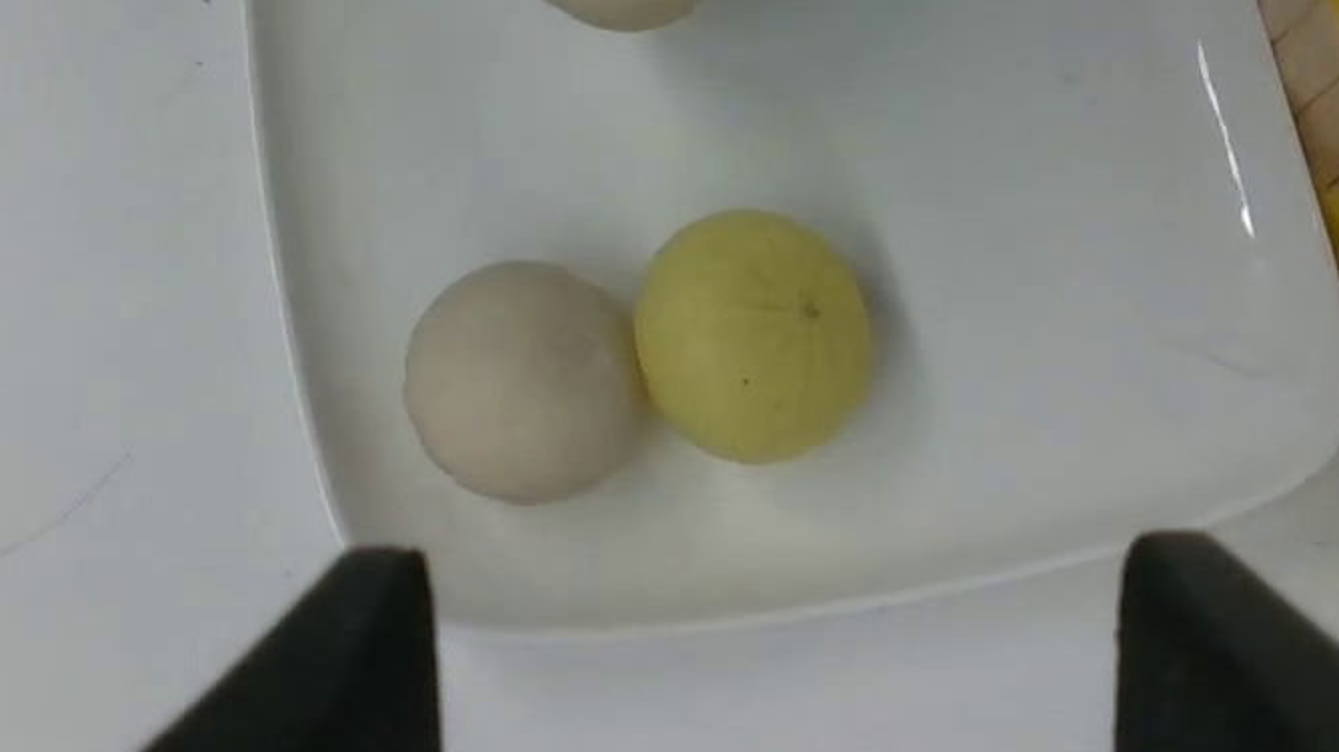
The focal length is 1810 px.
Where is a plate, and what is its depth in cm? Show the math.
Position in the image: (961, 77)
Edges: (269, 182), (1266, 46)
Size in pixels = √((1266 − 269)² + (182 − 46)²) = 1006 px
Real size ≈ 24.2 cm
Distance from the camera = focal length × real size / size in pixels = 1810 × 24.2 / 1006 = 43.5 cm
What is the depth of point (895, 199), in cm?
43.6
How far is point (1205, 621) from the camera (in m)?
0.10
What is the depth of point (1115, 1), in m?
0.46
